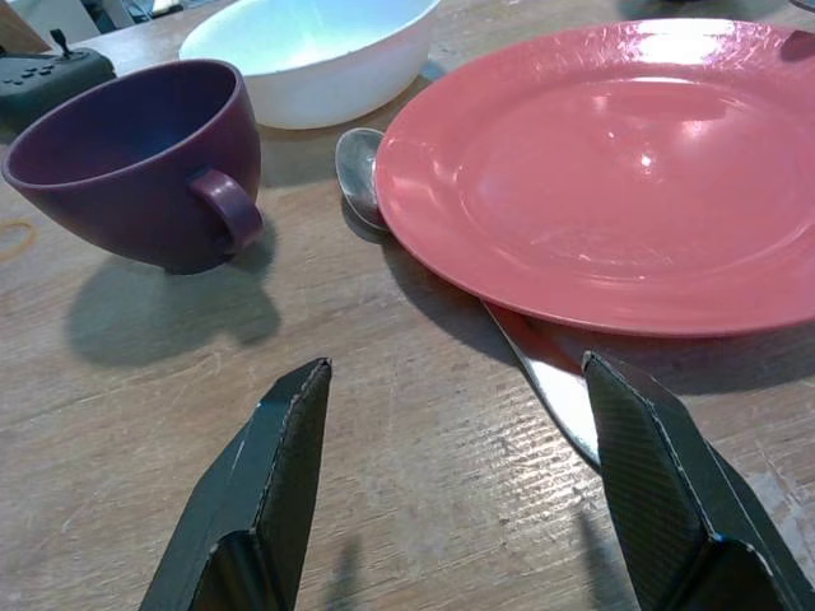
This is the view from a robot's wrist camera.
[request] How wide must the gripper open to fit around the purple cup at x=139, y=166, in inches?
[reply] Approx. 3.3 in
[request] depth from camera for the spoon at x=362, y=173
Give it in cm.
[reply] Approx. 23.9 cm
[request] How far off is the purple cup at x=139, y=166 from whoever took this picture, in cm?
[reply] Approx. 17.6 cm
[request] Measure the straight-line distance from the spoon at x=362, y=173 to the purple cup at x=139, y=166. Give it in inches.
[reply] Approx. 3.7 in
